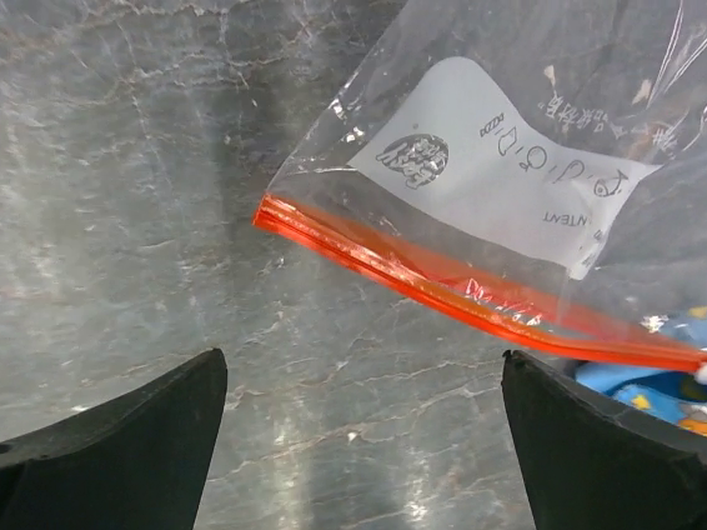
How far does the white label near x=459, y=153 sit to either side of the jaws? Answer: Right: 3.9 centimetres
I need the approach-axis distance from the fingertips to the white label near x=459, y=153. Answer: 8.8 centimetres
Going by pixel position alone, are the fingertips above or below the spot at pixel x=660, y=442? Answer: Above
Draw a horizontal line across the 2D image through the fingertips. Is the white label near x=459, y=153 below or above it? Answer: Above
